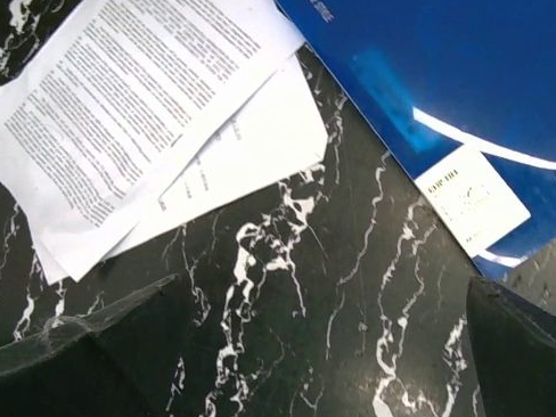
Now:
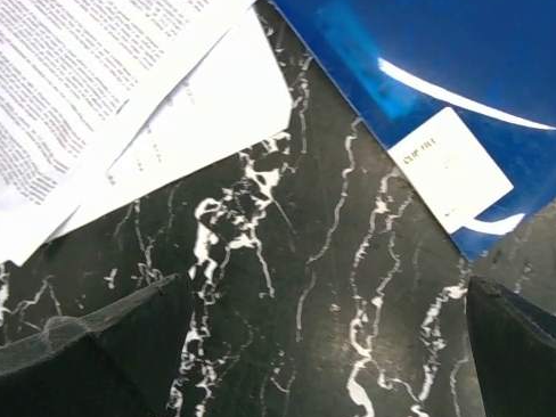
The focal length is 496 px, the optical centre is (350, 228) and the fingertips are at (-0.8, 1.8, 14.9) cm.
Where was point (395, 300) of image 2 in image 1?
[419, 321]
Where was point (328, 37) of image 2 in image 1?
[362, 80]
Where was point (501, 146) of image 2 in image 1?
[519, 177]
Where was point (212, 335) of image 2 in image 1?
[247, 351]
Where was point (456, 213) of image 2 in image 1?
[477, 238]
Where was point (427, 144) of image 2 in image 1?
[451, 174]
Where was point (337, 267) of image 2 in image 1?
[365, 288]
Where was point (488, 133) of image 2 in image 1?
[506, 166]
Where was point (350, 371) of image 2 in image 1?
[375, 389]
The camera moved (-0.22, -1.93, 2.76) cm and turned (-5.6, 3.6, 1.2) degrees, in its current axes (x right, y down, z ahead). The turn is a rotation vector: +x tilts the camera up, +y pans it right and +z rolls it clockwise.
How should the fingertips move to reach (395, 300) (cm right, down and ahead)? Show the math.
Match in image 1: (419, 321)
Lens distortion: small
Corrected for the turn = (419, 321) rotated by (5.6, -3.6, -1.2) degrees = (388, 270)
Shift in y = 270 - 300 = -30 px
Pixels from centre = 270 - 228 = 42 px
Depth = (focal length * move down - pixels from centre * move ahead) / shift = (496 * (-1.93) - 42 * 2.76) / (-30) = (-957.28 - 115.92) / (-30) = -1073.2 / (-30) = 35.8 cm
Right of the camera = (x - centre x) * depth / focal length = (395 - 350) * 35.8 / 496 = 3.2 cm
Down from the camera = (y - centre y) * depth / focal length = (300 - 228) * 35.8 / 496 = 5.2 cm
Offset = (right, down, depth) - fingertips = (3.2, 5.2, 35.8) - (-0.8, 1.8, 14.9) = (4.0, 3.4, 20.9) cm
Between the fingers? no
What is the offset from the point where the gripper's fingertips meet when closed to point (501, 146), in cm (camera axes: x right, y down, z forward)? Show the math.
Match in image 1: (519, 177)
Lens distortion: small
Corrected for the turn = (519, 177) rotated by (5.6, -3.6, -1.2) degrees = (486, 126)
Shift in y = 126 - 146 = -20 px
Pixels from centre = 126 - 228 = -102 px
Depth = (focal length * move down - pixels from centre * move ahead) / shift = (496 * (-1.93) - (-102) * 2.76) / (-20) = (-957.28 - (-281.52)) / (-20) = -675.76 / (-20) = 33.8 cm
Right of the camera = (x - centre x) * depth / focal length = (501 - 350) * 33.8 / 496 = 10.3 cm
Down from the camera = (y - centre y) * depth / focal length = (146 - 228) * 33.8 / 496 = -5.6 cm
Offset = (right, down, depth) - fingertips = (10.3, -5.6, 33.8) - (-0.8, 1.8, 14.9) = (11.1, -7.4, 18.9) cm
Between the fingers? no
